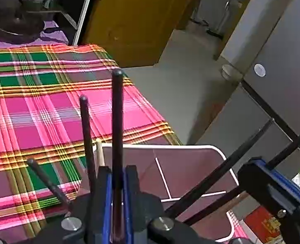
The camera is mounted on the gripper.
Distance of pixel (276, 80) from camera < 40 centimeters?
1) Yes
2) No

2

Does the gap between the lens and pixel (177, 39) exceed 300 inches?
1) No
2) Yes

1

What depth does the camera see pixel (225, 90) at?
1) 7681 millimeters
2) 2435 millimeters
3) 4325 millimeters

2

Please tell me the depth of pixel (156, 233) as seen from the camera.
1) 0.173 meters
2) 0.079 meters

2

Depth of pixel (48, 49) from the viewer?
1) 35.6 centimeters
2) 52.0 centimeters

2

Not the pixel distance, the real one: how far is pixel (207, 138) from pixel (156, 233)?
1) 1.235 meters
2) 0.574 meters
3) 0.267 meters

1

